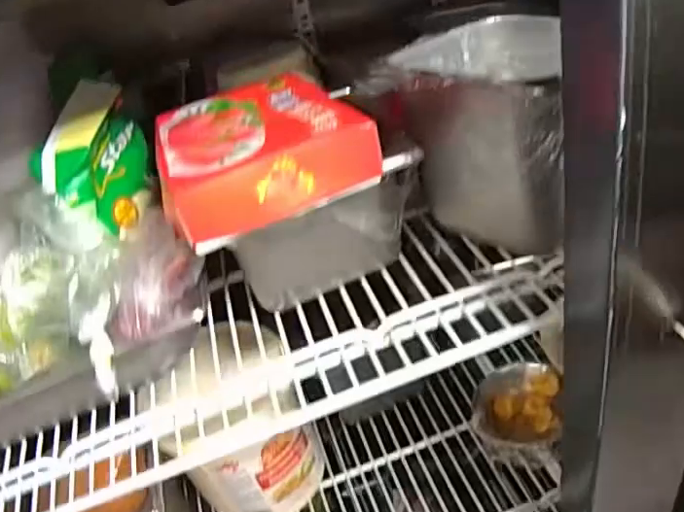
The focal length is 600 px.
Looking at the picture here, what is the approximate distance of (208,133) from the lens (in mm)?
424

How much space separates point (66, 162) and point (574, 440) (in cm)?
44.4

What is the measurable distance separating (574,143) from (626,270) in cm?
7.3

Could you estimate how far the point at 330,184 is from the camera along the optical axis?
1.168ft

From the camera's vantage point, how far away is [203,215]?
0.34 m

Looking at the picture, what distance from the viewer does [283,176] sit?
13.44 inches

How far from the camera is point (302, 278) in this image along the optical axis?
446 millimetres

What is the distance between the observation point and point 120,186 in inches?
19.39

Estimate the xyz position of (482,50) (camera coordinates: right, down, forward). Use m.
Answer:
(0.111, -0.180, 0.487)

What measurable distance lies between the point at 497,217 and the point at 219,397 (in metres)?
0.23

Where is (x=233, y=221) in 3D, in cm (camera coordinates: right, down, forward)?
(-6.3, -2.1, 34.1)

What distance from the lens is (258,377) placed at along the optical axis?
40.6cm

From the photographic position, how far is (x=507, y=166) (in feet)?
1.26

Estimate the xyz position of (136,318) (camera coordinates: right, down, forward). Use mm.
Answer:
(-125, 32, 344)

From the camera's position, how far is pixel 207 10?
765 mm
